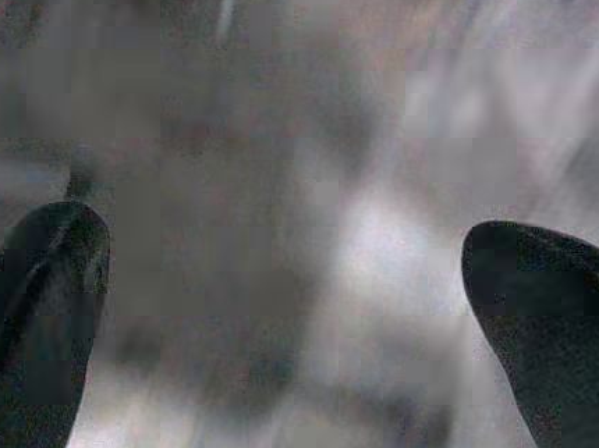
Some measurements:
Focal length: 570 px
If I'm looking through this camera, how far away is pixel (584, 297)? (in centimetres)
Approximately 7.5 cm
Estimate the distance between the camera and pixel (279, 84). (in centimetres)
Approximately 85.7 cm
What's the depth of pixel (277, 124) in this frame? (in centimetres)
Approximately 83.8 cm
What depth would a depth sensor at the camera report for pixel (369, 59)? (in centimetres)
Approximately 87.7 cm
Tell me the distance from the camera to pixel (353, 299). (in centimetres)
Approximately 75.7 cm
Say the depth of pixel (528, 45). (in centimetres)
Approximately 89.7 cm
I'd like the distance from the camera to pixel (55, 20). (in centimetres)
Approximately 85.8 cm
